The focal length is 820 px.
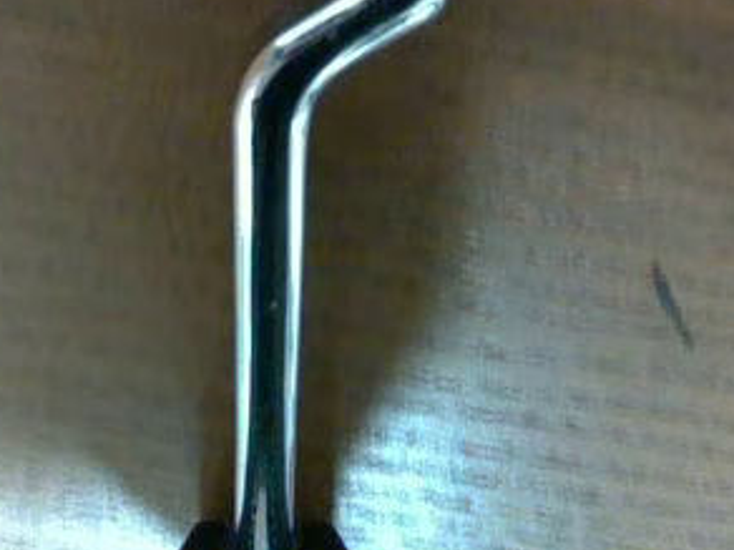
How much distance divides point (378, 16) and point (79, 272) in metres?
0.038

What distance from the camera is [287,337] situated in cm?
8.4

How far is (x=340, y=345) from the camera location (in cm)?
8.5

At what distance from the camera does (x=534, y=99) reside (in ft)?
0.247

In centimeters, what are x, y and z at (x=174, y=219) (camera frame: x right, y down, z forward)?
(-1.9, -0.5, 7.7)

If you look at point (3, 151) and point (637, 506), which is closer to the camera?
point (3, 151)

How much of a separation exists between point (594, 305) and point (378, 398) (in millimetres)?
24

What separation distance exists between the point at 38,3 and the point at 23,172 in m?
0.016

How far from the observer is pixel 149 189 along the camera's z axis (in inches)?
2.98

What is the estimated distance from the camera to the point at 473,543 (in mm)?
99

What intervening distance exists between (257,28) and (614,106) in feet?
0.108

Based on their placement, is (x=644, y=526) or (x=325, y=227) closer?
(x=325, y=227)

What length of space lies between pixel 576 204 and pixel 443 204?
0.013 meters

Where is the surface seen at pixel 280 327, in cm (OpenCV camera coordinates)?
(-0.9, 0.5, 8.3)

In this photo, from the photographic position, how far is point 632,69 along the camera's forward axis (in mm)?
75

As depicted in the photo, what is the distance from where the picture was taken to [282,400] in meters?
0.087

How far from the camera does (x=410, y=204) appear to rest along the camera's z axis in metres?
0.079

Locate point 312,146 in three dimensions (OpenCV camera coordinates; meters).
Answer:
(-0.005, -0.012, 0.075)

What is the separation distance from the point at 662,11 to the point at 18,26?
0.055 meters

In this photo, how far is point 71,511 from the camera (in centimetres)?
9.2

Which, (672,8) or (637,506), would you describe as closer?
(672,8)
